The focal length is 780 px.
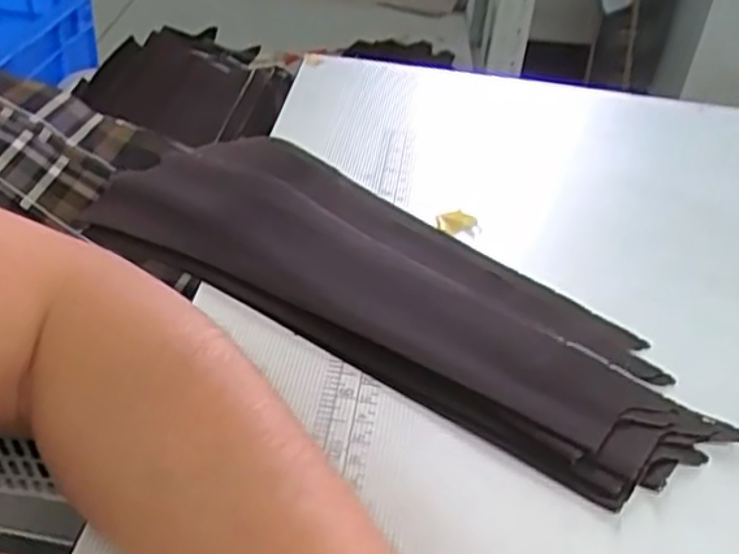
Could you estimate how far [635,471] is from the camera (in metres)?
0.288

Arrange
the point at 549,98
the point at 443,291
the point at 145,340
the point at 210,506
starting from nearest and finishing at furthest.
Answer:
the point at 210,506 → the point at 145,340 → the point at 443,291 → the point at 549,98

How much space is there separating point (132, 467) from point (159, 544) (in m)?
0.023

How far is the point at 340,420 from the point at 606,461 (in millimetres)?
102

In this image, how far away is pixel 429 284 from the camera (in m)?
0.356

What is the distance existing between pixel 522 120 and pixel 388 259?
28.6cm

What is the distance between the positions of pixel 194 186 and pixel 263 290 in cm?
10.4

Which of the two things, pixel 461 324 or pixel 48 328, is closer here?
pixel 48 328

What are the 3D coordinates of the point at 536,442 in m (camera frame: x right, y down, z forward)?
(0.063, 0.062, 0.292)

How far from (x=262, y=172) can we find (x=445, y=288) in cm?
12.7

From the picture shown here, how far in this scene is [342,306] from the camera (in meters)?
0.336

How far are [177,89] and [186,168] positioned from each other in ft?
1.162

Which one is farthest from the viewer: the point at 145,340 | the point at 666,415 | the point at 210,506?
the point at 666,415

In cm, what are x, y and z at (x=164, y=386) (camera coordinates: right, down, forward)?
(-6.0, 3.2, 22.8)

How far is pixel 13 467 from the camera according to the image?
0.507m

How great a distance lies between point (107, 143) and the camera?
0.556 metres

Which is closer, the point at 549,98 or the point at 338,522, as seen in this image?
the point at 338,522

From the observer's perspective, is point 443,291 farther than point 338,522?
Yes

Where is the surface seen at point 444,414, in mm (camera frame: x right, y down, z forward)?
(29, 53, 304)

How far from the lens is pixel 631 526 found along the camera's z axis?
276 mm

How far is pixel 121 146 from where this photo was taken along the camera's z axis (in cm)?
55.8

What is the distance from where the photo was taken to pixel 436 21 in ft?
8.702

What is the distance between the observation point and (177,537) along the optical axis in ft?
0.695
